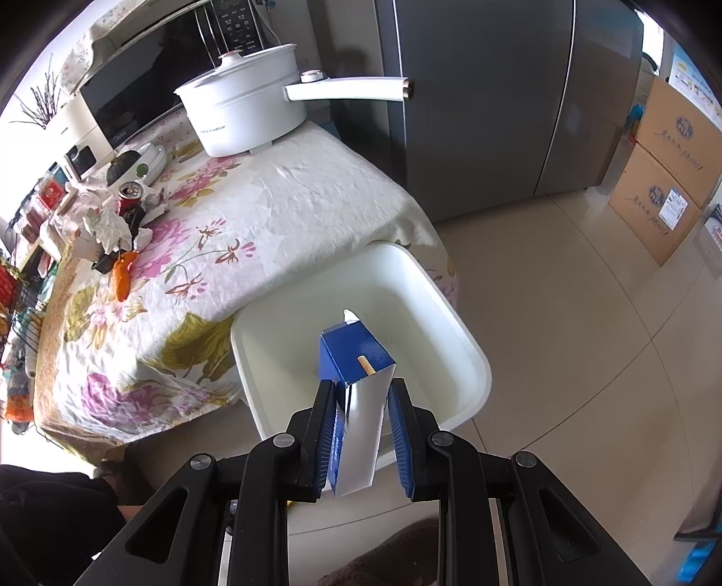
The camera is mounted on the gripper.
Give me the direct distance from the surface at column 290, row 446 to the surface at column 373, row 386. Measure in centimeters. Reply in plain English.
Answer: Best guess: 4.6 centimetres.
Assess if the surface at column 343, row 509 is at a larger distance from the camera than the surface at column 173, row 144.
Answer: No
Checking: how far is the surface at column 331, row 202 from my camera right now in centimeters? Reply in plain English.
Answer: About 29.7 centimetres from the camera.
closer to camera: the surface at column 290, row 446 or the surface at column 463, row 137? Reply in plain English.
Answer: the surface at column 290, row 446
